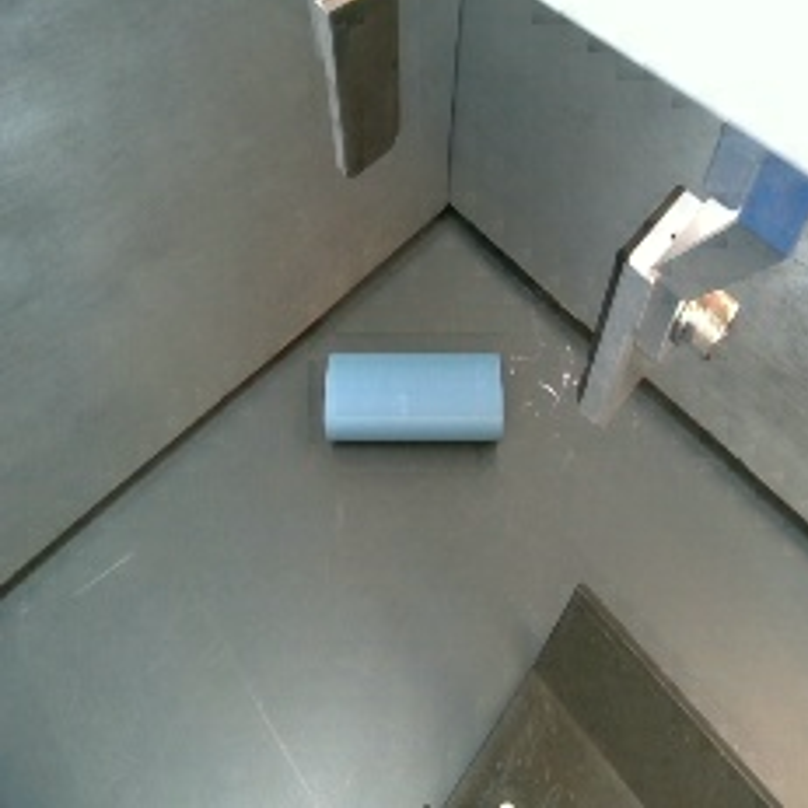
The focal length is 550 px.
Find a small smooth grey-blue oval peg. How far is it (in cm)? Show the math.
Location: (417, 397)
Opposite edges: (323, 398), (501, 398)
Size in the image = 501 - 323 = 178 px
Real size ≈ 10.0 cm
Depth = focal length * real size / size in the image = 550 * 10.0 / 178 = 30.9 cm
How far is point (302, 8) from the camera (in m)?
0.34
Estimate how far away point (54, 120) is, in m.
0.28
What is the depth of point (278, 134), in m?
0.34
